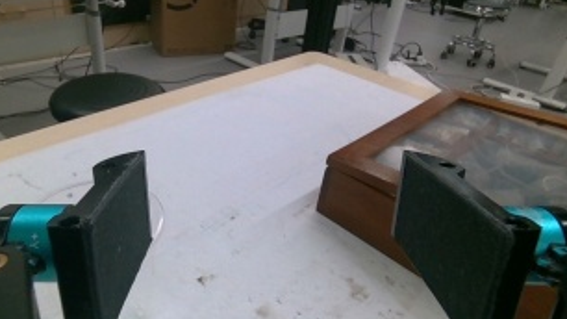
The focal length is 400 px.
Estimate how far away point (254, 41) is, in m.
2.94
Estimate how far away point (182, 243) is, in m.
0.33
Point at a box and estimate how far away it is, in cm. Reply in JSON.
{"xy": [195, 2], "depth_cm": 250.5}
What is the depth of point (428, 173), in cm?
9.4
